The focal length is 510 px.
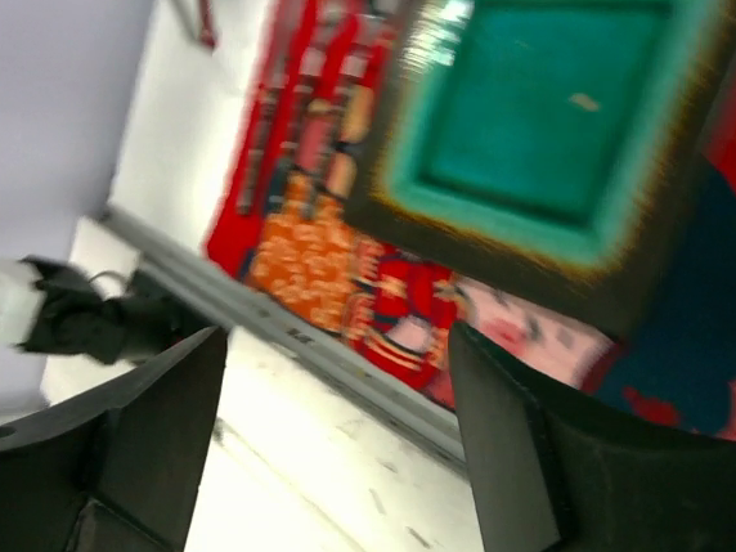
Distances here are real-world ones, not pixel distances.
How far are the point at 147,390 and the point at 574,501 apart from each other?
2.94 inches

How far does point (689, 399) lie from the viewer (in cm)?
23.9

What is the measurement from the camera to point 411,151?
33.8cm

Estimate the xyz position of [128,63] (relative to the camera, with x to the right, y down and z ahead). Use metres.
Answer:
(-0.325, -0.287, 0.669)

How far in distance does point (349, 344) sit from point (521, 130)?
0.588 feet

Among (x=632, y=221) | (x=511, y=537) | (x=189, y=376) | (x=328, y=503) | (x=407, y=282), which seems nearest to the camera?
(x=511, y=537)

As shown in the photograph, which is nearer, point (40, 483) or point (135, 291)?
point (40, 483)

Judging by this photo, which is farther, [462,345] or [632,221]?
[632,221]

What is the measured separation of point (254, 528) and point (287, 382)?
13.1 centimetres

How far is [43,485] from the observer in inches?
2.48

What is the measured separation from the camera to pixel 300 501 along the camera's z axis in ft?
1.299

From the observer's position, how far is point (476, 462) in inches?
4.76

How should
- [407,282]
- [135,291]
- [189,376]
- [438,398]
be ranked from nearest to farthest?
[189,376] → [438,398] → [407,282] → [135,291]

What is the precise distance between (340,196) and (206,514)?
324mm

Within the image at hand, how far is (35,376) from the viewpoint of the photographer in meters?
0.727

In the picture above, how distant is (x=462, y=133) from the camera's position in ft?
1.041

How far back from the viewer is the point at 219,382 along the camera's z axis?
5.63 inches

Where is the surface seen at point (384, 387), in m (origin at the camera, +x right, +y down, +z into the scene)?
(0.011, 0.077, 0.352)

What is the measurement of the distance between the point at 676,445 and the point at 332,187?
1.138 feet

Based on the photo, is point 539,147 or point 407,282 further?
point 407,282

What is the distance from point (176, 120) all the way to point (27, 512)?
1.848ft

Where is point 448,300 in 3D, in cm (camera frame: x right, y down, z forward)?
(5.0, 1.5, 31.9)

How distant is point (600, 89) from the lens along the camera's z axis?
26.6 cm
